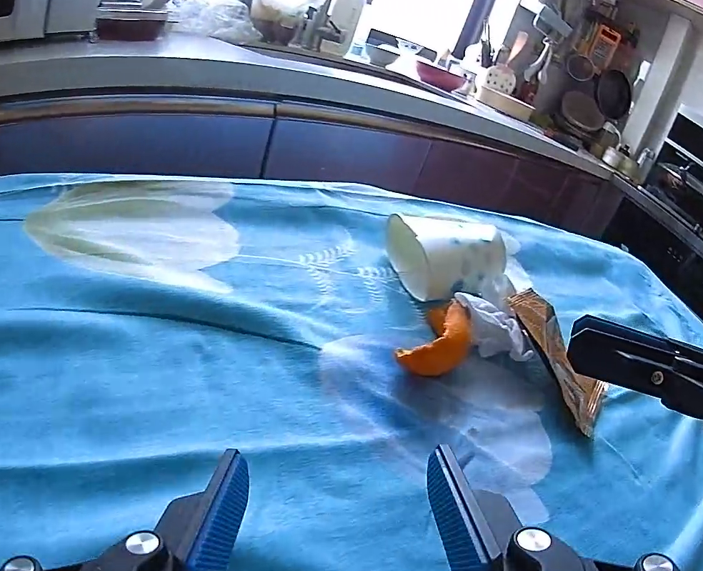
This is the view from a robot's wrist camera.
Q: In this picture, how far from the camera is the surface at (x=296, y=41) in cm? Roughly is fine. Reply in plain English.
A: The depth of the surface at (x=296, y=41) is 100cm.
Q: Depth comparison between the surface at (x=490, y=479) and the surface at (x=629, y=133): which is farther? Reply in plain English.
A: Depth comparison of the surface at (x=490, y=479) and the surface at (x=629, y=133): the farther is the surface at (x=629, y=133).
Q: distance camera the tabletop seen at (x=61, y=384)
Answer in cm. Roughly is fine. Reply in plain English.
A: In this image, the depth of the tabletop seen at (x=61, y=384) is roughly 16cm.
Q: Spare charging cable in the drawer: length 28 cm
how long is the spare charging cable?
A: 28 cm
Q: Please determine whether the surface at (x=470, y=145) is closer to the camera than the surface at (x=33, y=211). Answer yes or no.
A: no
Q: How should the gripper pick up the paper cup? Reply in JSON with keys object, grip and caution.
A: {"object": "paper cup", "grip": "close gently across the sides", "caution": "it's lying on its side and can roll or crush, so use low force"}
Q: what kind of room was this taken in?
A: It looks like a kitchen, with a counter and cookware in the background.
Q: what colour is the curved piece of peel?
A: The peel is orange.
